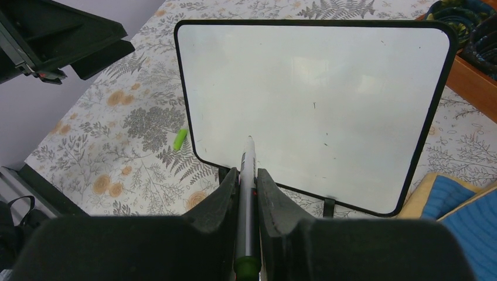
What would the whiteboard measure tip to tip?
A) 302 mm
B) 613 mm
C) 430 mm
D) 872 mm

A

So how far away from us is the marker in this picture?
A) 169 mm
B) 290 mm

A

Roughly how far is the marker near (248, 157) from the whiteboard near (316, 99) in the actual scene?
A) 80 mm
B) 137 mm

B

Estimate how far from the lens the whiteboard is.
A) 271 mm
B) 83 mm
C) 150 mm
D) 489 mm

A

